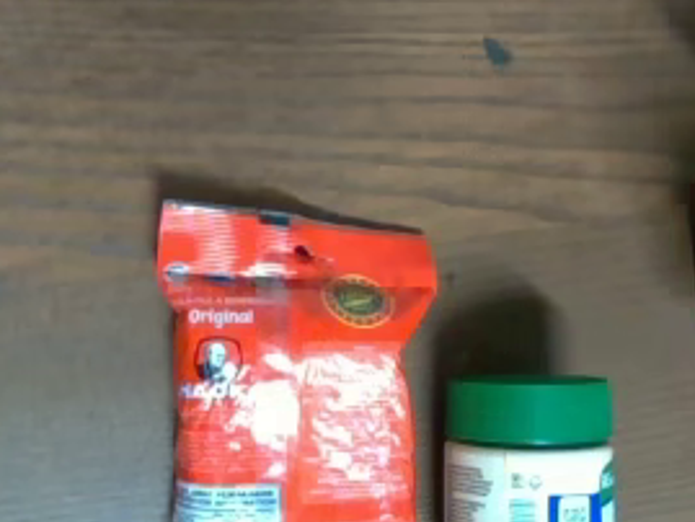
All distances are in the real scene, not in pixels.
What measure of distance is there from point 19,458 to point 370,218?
173 mm

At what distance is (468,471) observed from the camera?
0.32 metres

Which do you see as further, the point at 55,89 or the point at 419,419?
the point at 419,419

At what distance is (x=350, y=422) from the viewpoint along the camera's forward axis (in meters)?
0.32

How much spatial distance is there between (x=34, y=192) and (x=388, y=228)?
0.15 m

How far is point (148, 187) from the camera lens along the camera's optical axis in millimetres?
343

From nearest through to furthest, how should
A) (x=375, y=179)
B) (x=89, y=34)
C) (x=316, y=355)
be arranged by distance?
(x=316, y=355)
(x=89, y=34)
(x=375, y=179)

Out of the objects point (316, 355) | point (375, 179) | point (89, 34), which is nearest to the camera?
point (316, 355)

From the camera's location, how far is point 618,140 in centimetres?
40.0

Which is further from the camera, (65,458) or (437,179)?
(437,179)

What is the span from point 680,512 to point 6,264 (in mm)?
322

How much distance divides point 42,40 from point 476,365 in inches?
8.93

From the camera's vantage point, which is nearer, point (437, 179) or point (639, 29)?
point (437, 179)

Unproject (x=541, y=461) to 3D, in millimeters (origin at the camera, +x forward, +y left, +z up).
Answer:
(308, -72, -74)

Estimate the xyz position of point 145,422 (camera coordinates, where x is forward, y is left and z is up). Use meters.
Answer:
(0.336, 0.081, -0.065)

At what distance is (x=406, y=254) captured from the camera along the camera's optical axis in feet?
1.16

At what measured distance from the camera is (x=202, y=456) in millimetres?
313

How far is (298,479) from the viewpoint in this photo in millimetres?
317

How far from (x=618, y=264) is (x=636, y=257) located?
10 mm

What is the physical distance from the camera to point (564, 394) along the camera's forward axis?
1.028ft

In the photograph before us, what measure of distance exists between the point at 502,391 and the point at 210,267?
12.2cm

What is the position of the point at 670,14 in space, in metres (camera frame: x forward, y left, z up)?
(0.413, -0.157, 0.119)

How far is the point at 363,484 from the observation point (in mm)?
322
